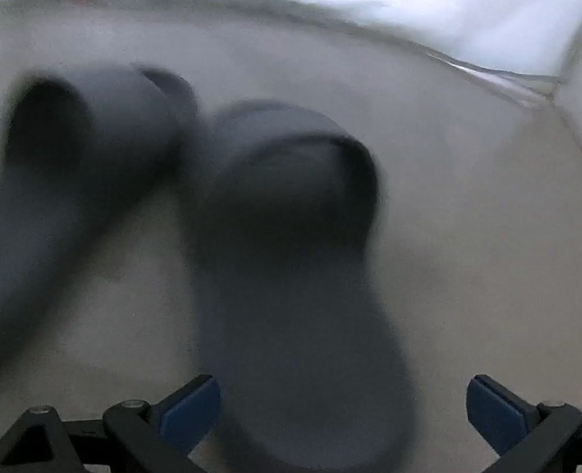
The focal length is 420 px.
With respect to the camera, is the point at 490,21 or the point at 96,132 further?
the point at 490,21

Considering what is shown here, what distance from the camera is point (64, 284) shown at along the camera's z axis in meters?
0.240

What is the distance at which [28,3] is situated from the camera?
56.0 cm

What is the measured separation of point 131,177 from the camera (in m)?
0.263

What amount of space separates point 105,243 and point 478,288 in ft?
0.870

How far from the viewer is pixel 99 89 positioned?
0.767 feet

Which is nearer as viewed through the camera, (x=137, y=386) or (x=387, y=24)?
(x=137, y=386)

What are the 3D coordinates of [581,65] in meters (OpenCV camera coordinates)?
(0.425, -0.277, 0.505)

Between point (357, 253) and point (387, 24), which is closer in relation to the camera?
point (357, 253)

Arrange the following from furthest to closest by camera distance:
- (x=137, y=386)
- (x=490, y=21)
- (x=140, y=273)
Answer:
(x=490, y=21), (x=140, y=273), (x=137, y=386)

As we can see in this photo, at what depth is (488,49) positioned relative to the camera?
53.6 cm

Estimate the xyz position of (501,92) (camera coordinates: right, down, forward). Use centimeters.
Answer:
(30.9, -22.7, 56.7)

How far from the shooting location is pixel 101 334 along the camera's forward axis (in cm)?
22.9

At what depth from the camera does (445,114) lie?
18.57 inches

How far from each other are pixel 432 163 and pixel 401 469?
287 millimetres

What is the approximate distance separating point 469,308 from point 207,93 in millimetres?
321

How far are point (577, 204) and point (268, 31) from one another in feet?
1.518

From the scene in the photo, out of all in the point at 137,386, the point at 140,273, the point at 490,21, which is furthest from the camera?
the point at 490,21

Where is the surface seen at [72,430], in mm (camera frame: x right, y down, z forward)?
(-51, 42, 81)

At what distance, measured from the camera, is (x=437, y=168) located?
387mm

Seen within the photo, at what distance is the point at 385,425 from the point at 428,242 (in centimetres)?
15.7

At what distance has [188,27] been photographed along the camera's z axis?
0.542m

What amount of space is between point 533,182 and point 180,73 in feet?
1.321
